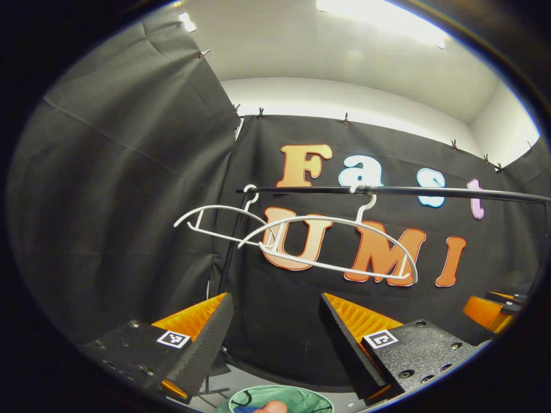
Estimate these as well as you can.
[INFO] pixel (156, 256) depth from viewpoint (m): 0.590
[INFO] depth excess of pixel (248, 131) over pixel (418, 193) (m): 0.814
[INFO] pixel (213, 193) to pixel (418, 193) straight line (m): 0.895
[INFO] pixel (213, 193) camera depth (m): 0.931
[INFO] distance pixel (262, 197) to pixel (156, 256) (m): 0.584
